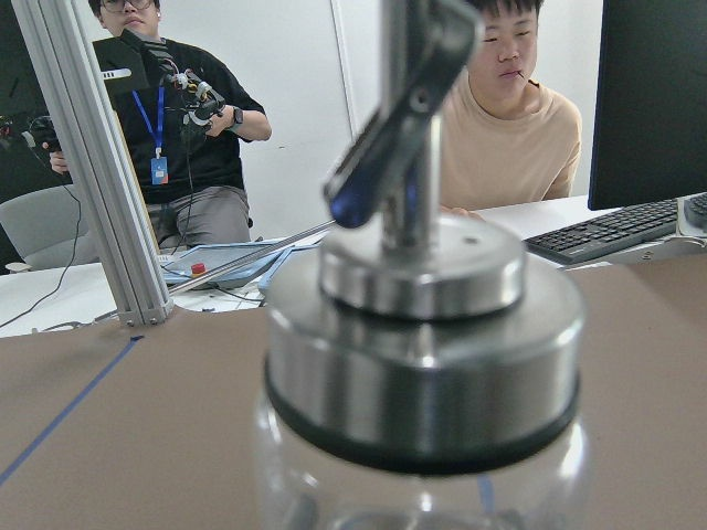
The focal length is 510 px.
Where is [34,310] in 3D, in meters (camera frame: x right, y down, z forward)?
(-0.721, 0.107, 1.148)

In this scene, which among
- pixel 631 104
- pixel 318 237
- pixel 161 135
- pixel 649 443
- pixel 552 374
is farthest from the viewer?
pixel 161 135

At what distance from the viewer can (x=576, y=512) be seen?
0.305m

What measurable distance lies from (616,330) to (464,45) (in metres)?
0.403

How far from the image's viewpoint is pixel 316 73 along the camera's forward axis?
2.363 meters

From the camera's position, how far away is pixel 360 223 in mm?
178

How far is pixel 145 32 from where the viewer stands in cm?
172.5

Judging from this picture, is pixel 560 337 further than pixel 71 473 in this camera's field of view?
No

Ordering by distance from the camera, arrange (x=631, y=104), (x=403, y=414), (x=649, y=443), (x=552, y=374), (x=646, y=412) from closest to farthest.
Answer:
(x=403, y=414) < (x=552, y=374) < (x=649, y=443) < (x=646, y=412) < (x=631, y=104)

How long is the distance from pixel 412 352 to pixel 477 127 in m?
1.165

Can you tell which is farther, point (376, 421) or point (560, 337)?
point (560, 337)

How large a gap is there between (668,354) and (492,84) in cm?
84.3

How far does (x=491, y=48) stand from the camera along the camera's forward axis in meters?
1.076

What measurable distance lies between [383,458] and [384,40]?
0.150 m

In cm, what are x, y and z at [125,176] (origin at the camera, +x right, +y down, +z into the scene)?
(-27.7, -10.5, 61.7)

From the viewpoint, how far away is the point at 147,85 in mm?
1196

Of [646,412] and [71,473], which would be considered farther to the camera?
[71,473]

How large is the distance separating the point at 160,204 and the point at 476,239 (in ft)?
5.262

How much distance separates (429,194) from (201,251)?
3.711 ft

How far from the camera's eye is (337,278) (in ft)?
0.660

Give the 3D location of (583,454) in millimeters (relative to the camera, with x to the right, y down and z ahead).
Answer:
(156, 130, 348)

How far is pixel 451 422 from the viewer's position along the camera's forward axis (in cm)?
18.2

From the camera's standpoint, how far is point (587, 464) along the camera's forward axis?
339 millimetres
